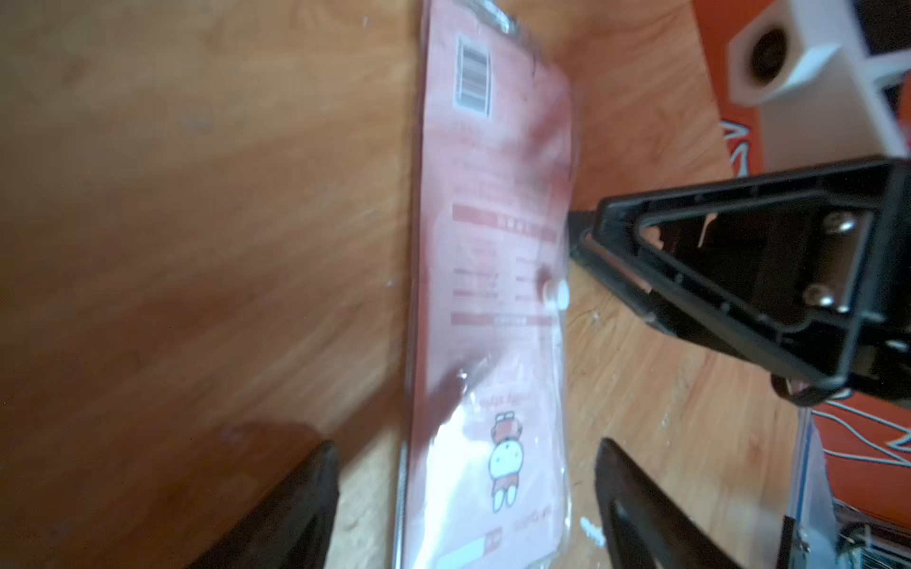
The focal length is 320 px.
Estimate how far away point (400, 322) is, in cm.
10.9
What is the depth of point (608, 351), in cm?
17.8
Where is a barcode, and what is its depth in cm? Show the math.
Position in the image: (472, 68)
Edges: (472, 110), (475, 45)
Span in pixels = sqrt((475 - 472)^2 + (110 - 45)^2) = 65 px
Physical span ≈ 2.7 cm
Distance = focal length * physical span / span in pixels = 320 * 2.7 / 65 = 13.3 cm
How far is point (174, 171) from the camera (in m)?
0.079
